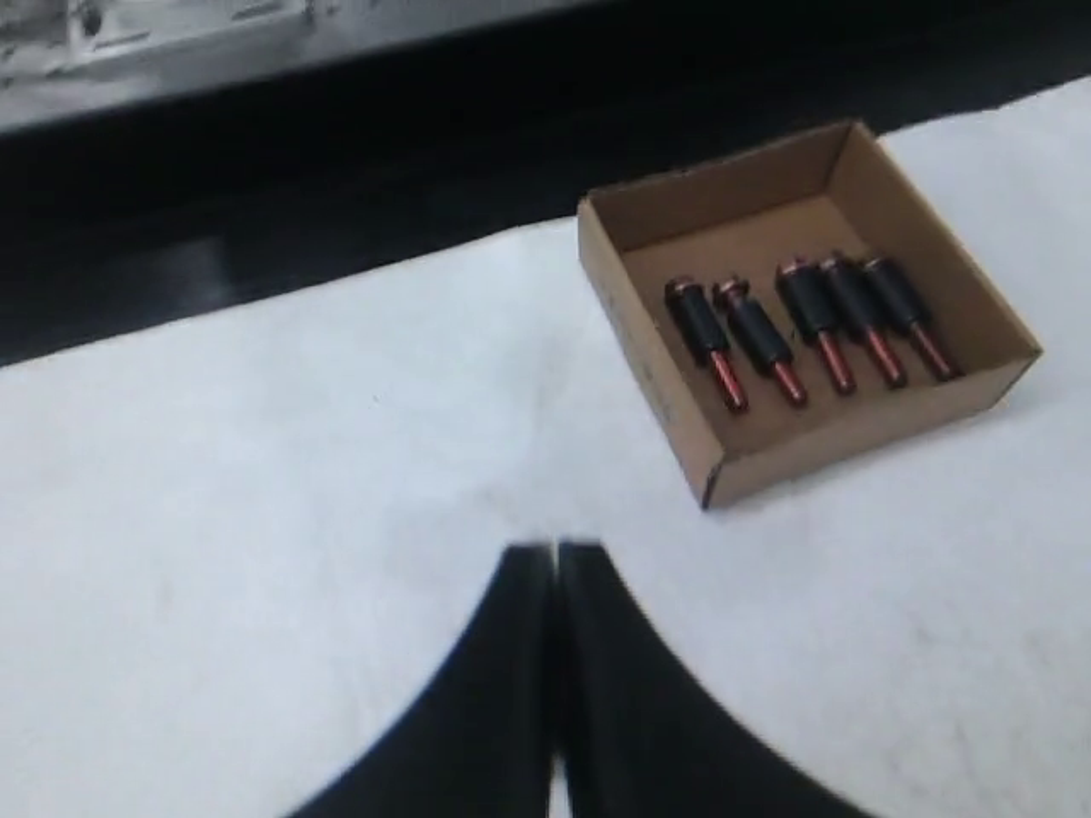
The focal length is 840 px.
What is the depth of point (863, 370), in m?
0.426
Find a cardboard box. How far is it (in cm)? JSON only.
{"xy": [853, 428], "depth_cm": 36.8}
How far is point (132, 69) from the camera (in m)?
0.479
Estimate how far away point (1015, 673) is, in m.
0.345
